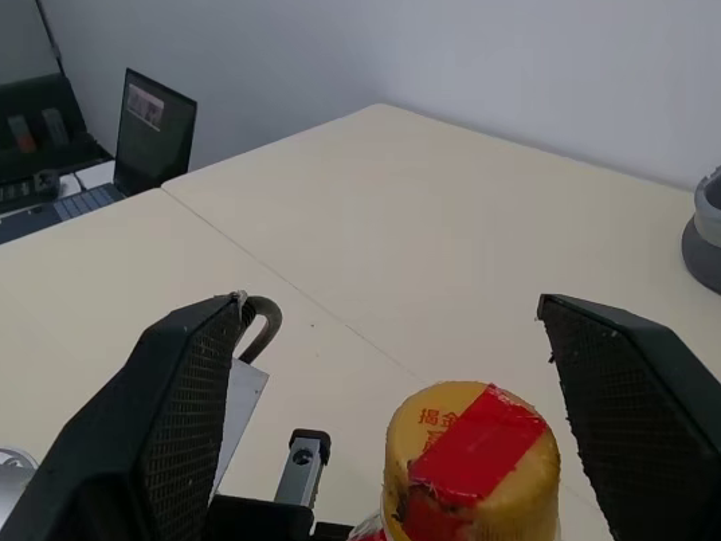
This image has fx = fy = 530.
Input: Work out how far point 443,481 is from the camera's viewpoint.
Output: Maybe 74 millimeters.
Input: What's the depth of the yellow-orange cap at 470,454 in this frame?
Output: Roughly 77 millimeters.
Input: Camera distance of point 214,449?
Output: Somewhere near 83 millimeters.
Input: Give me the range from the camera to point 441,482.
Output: It's roughly 74 millimeters from the lens.
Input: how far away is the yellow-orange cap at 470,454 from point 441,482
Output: Roughly 6 millimeters in a straight line.
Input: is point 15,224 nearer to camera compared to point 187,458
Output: no
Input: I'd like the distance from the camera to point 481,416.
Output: Roughly 83 millimeters from the viewpoint.
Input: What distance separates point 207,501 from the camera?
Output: About 79 millimeters.
